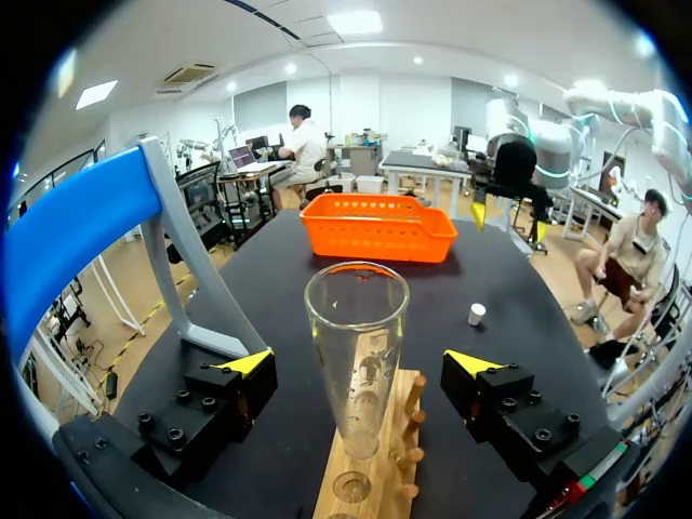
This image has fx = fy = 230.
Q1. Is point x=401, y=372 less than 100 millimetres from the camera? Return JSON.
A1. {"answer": false}

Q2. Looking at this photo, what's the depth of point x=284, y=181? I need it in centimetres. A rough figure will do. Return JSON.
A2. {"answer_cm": 225}

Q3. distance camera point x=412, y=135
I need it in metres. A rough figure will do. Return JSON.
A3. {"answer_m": 4.25}

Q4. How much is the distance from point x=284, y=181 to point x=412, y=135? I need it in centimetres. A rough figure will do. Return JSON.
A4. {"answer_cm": 342}

